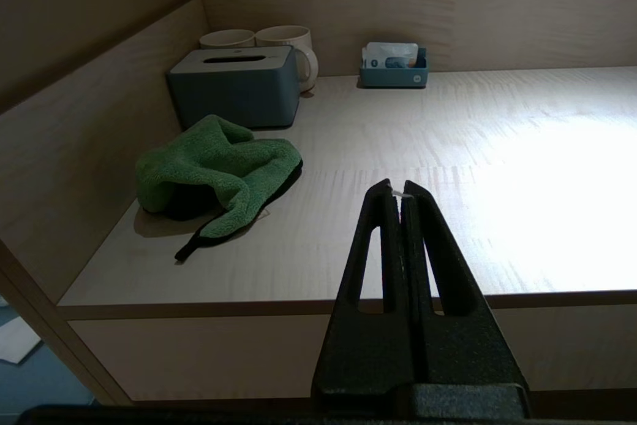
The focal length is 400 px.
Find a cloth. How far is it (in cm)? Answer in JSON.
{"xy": [218, 167], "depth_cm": 42.4}
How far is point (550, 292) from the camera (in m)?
0.336
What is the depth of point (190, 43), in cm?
61.2
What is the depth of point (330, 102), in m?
0.657
